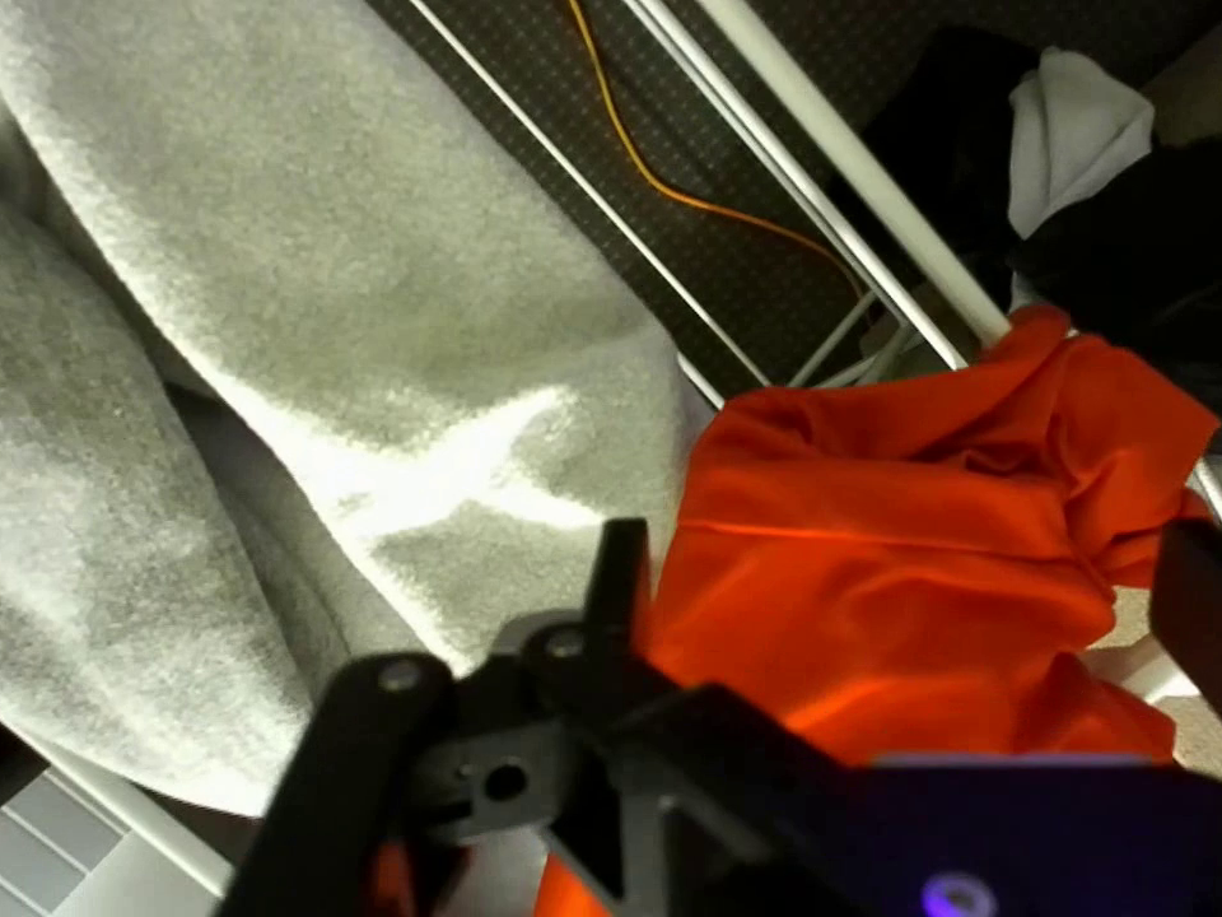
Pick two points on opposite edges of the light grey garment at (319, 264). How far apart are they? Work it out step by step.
Physical size ≈ 10.0 cm
Edge pixels: (195, 367), (481, 130)
Apparent size = √((481 − 195)² + (367 − 130)²) = 371 px
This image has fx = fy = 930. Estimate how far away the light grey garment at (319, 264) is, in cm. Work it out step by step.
Distance from the camera = focal length × physical size ÷ apparent size = 930 × 10.0 ÷ 371 = 25.1 cm
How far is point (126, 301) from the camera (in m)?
0.258
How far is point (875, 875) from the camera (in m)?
0.071
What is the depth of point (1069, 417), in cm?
27.0
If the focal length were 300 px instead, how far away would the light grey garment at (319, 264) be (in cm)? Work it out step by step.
Distance from the camera = focal length × physical size ÷ apparent size = 300 × 10.0 ÷ 371 = 8.1 cm
